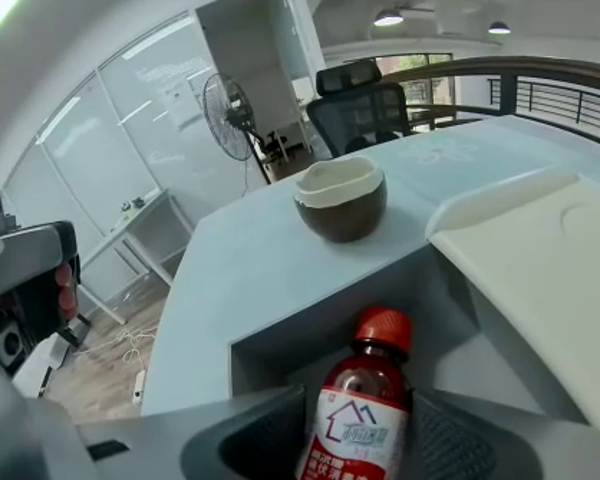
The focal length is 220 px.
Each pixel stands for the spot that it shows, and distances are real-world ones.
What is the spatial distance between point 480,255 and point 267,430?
11.2cm

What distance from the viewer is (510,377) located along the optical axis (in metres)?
0.066

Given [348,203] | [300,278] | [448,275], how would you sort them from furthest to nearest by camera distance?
[300,278]
[348,203]
[448,275]

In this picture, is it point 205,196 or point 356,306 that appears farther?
point 205,196

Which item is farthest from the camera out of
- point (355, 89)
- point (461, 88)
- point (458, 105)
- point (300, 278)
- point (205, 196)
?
point (461, 88)

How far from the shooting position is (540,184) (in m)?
0.080

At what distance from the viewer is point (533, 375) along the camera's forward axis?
0.048 metres

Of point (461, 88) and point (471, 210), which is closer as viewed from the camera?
point (471, 210)

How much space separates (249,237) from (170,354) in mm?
195

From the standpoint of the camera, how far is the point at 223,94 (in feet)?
6.848

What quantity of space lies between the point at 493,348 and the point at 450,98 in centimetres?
749.3

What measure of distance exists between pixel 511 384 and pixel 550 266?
7.1cm

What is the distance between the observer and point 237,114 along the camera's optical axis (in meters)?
1.872

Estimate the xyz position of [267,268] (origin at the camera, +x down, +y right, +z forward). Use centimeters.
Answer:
(3.3, -3.9, 26.1)

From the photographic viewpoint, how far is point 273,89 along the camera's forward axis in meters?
3.661

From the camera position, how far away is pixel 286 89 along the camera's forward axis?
367.6 centimetres

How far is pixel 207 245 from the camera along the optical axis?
398mm

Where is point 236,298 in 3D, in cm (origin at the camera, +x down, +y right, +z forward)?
(6.3, -7.3, 24.1)

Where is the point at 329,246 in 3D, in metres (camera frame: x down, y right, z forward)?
(0.007, 0.033, 0.244)

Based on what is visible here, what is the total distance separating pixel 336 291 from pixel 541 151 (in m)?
0.516

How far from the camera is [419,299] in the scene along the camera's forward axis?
0.391ft

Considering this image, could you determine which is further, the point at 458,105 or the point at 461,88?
the point at 461,88
